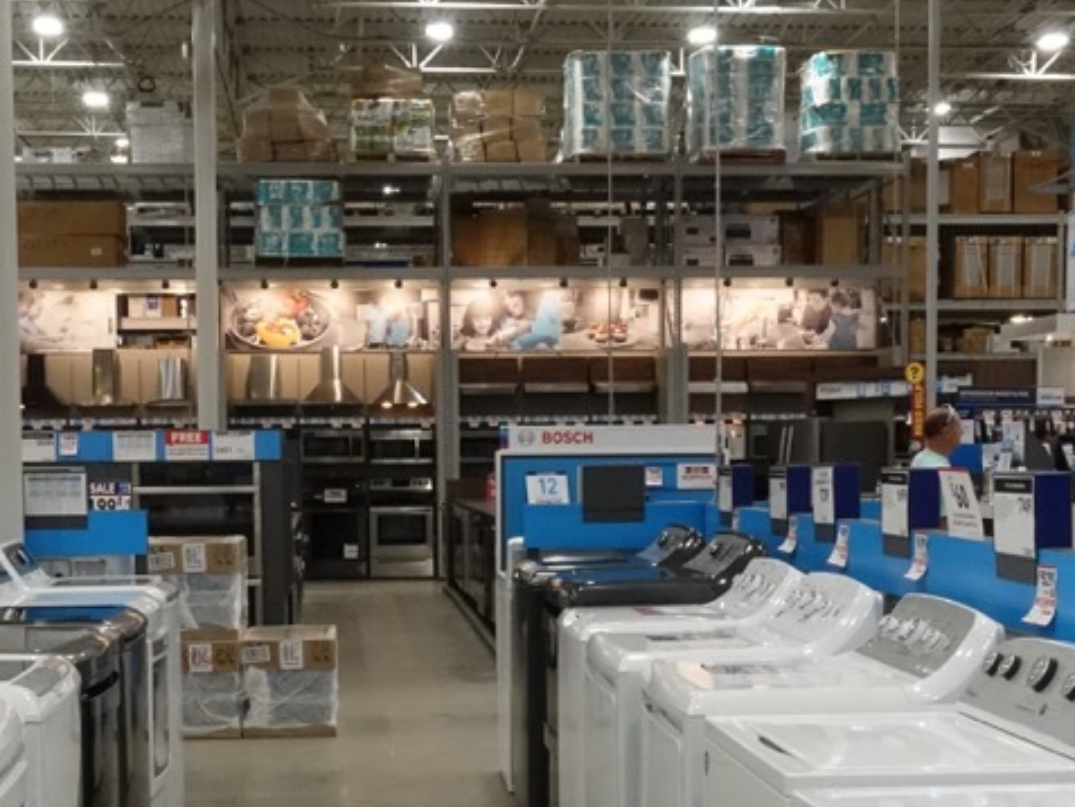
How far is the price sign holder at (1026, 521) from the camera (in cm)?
329.1
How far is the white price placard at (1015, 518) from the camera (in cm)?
335.0
